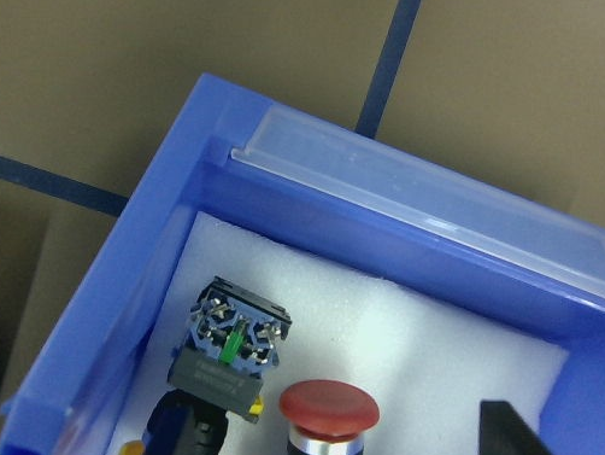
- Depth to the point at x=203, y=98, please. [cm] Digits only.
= 19.8
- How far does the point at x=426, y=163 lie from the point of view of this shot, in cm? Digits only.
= 21.7
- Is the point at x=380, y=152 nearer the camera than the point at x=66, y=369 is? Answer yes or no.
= No.
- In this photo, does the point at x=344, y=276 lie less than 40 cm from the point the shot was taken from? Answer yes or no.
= Yes.
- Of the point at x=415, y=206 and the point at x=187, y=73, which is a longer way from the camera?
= point at x=187, y=73
